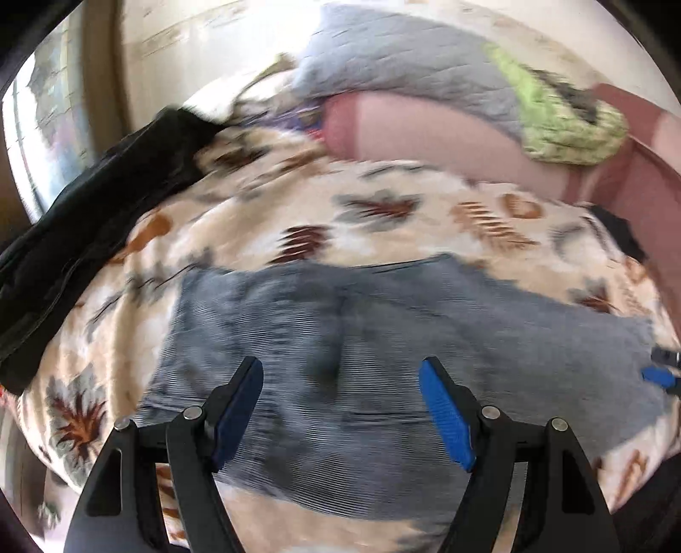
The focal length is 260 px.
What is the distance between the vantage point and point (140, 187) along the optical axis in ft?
1.051

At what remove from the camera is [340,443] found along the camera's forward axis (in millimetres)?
132

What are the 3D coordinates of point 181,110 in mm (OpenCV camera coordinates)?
(-349, -403, 395)

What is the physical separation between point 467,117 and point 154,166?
68.3 cm

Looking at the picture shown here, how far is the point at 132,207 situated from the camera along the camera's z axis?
1.010ft

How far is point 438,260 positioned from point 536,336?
138 mm

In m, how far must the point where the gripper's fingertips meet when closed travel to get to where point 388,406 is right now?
0.050

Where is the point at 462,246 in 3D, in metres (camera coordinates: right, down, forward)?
(0.163, -0.060, 0.316)

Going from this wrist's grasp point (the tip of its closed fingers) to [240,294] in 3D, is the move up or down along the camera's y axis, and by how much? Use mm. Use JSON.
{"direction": "up", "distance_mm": 33}

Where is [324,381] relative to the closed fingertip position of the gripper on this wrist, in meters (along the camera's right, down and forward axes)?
(-0.008, 0.019, 0.021)

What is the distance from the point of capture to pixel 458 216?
372 millimetres

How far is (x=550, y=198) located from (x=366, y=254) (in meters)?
0.643

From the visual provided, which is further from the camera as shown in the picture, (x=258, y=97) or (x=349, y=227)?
(x=258, y=97)

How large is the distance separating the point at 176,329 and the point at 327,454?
148 mm

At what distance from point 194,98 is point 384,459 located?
824mm

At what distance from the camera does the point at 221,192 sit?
39.3cm

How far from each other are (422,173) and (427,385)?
1.630 feet

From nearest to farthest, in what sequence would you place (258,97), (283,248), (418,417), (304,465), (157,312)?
(304,465) < (418,417) < (157,312) < (283,248) < (258,97)

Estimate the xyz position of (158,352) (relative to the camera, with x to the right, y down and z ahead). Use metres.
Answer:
(-0.158, 0.053, 0.186)

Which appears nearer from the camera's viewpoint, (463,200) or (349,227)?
(349,227)

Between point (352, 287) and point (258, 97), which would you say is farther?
point (258, 97)

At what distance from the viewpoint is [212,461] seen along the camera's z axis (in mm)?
53

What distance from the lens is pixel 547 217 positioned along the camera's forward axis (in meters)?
0.414

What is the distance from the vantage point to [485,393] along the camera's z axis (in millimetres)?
166

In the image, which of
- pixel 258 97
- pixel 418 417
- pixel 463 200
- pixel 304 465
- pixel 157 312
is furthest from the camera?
pixel 258 97

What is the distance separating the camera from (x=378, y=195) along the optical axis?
0.402 metres

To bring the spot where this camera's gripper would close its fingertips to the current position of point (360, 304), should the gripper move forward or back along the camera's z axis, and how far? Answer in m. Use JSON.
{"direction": "forward", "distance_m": 0.070}
